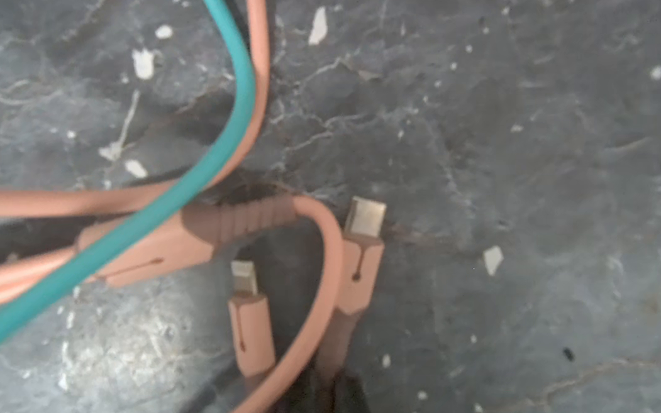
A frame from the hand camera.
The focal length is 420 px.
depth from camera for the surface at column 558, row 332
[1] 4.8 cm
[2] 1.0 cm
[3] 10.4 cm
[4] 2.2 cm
3
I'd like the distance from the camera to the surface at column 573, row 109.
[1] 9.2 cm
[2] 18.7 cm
1
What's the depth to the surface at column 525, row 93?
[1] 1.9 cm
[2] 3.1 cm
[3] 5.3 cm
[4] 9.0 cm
4
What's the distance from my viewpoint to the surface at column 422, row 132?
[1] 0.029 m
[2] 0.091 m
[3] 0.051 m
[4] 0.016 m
2
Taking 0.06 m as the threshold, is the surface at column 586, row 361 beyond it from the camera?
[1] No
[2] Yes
2
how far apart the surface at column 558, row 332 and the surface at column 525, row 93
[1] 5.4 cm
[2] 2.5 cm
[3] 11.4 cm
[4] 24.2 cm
1
